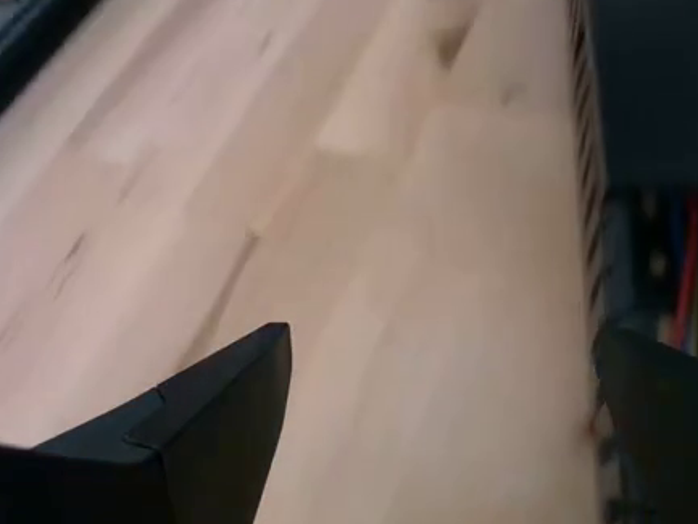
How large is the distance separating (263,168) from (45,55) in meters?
0.168

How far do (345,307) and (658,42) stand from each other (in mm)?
129

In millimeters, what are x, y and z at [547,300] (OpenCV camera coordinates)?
(65, 13, 166)

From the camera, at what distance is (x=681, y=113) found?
132 mm

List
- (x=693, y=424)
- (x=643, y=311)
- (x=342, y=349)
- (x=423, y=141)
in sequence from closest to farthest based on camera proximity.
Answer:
(x=693, y=424) < (x=643, y=311) < (x=342, y=349) < (x=423, y=141)

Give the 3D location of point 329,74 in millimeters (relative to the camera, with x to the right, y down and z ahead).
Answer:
(-8, -86, 242)

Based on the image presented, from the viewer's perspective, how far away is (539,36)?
21.9 cm

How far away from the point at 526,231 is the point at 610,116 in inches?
2.06

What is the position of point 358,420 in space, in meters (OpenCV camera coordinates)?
(0.003, 0.050, 0.166)

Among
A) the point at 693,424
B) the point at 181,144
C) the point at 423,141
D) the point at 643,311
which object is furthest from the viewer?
the point at 181,144

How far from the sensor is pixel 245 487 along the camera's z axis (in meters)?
0.085

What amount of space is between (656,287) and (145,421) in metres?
0.152

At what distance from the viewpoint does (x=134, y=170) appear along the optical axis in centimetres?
24.6

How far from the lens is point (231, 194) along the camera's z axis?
22.4cm

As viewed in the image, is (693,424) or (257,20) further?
(257,20)

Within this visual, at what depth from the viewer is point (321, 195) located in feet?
0.693

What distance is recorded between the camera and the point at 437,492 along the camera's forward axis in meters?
0.149

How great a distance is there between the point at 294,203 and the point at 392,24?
0.343 feet

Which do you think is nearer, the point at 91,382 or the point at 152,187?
the point at 91,382

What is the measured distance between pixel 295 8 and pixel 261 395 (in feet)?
0.779

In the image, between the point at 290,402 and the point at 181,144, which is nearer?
the point at 290,402

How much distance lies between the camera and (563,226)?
0.578ft

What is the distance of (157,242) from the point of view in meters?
0.223
